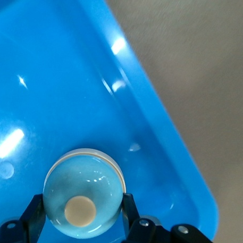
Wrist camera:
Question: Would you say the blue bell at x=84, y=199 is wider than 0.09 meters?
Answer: no

